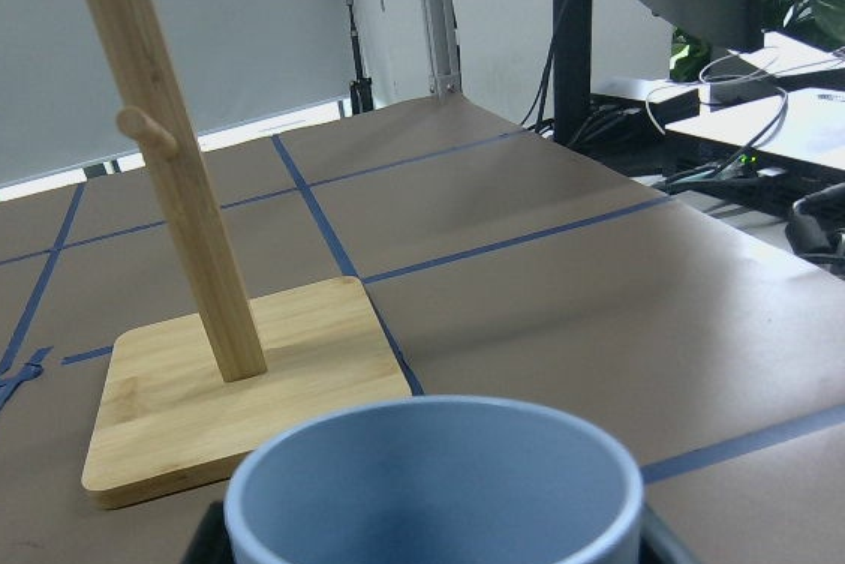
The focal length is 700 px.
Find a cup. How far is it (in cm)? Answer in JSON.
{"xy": [436, 548], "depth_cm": 16.2}
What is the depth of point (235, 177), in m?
0.745
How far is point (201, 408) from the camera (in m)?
0.355
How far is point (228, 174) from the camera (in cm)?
76.1
